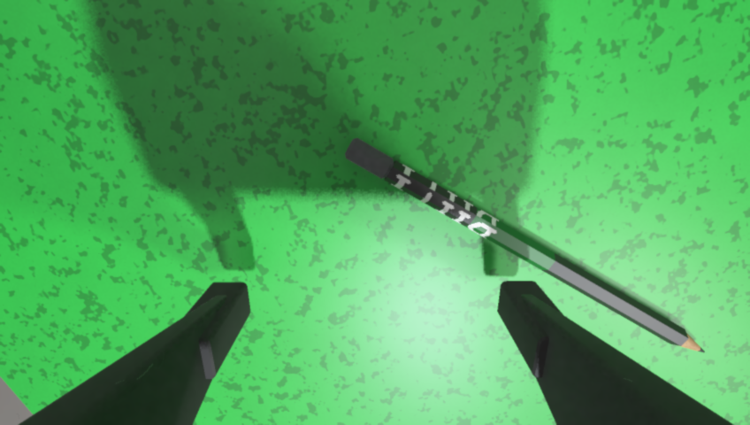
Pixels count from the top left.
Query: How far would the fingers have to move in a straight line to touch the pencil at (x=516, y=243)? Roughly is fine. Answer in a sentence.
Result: Measured from the fingertips, the pencil at (x=516, y=243) is 5 cm away.
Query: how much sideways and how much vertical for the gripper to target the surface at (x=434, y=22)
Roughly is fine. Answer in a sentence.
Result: To center the surface at (x=434, y=22) on the tool axis, the gripper moves 2 cm to the right and 8 cm up.
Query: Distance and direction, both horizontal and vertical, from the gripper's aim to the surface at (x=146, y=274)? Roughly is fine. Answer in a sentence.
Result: The lateral and vertical move bringing the gripper in line with the surface at (x=146, y=274) is 8 cm to the left and 0 cm up.
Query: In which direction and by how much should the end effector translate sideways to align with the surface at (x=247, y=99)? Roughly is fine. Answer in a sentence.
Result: Measured left/right from the fingertips, the surface at (x=247, y=99) sits 4 cm to the left.
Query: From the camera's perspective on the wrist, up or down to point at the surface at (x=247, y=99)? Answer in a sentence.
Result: To aim directly at the surface at (x=247, y=99), the end effector must shift, in its own camera frame, up.
